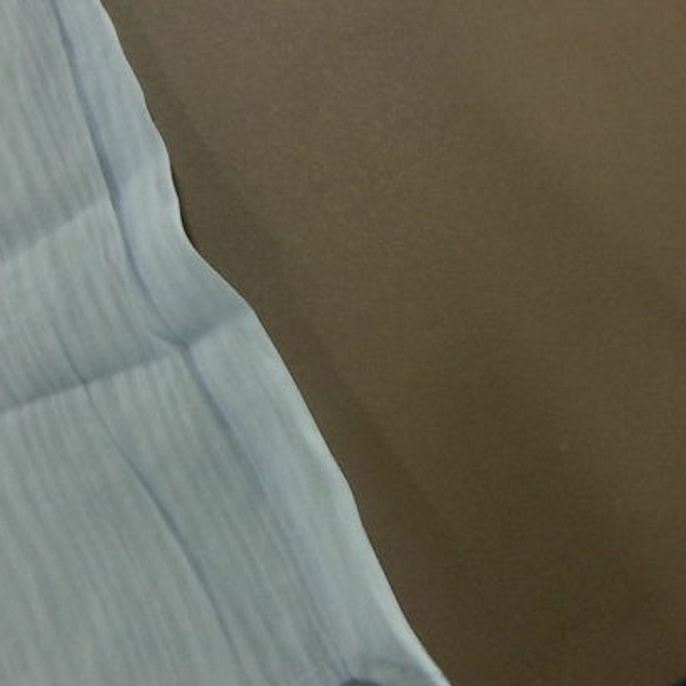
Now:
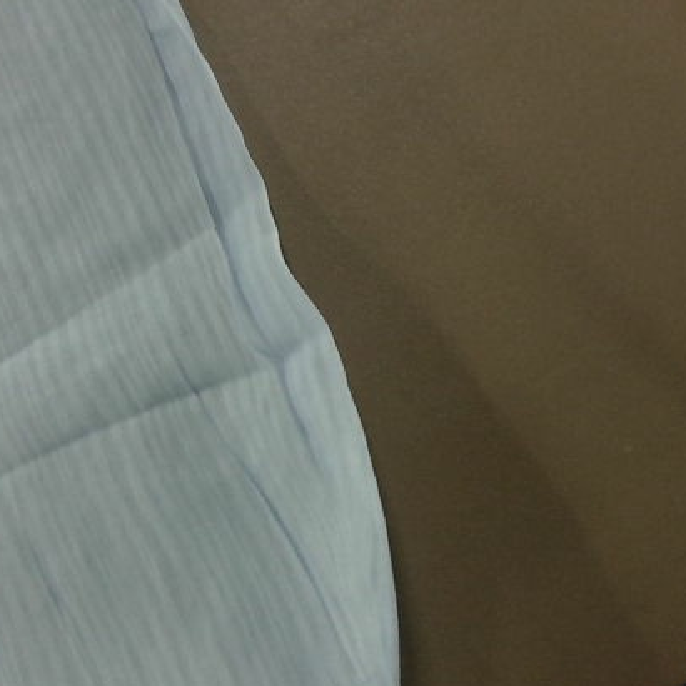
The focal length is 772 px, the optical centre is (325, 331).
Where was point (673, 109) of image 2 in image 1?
[620, 69]
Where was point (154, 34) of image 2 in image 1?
out of view
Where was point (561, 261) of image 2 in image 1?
[494, 236]
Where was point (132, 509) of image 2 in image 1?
[7, 515]
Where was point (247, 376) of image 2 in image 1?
[145, 364]
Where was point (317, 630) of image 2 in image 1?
[212, 652]
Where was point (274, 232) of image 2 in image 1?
[175, 203]
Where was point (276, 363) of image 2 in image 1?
[181, 349]
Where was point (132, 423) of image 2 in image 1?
[10, 417]
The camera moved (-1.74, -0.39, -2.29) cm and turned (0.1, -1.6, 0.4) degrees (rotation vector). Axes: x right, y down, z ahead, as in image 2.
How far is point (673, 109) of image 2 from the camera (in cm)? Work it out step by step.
Match in image 1: (620, 69)
Lens distortion: small
With the camera's turn undone = (620, 69) rotated by (-0.1, 1.6, -0.4) degrees = (643, 65)
Parallax in y = 65 - 109 = -44 px
Pixels from centre = 65 - 331 = -266 px
Depth = (focal length · move down - pixels from centre · move ahead) / parallax = (772 · (-0.39) - (-266) · (-2.29)) / (-44) = (-301.08 - 609.14) / (-44) = -910.22 / (-44) = 20.7 cm
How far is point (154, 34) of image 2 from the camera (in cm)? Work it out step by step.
Match in image 1: out of view, so can't triangulate
Depth by eye ≈ 23.4 cm
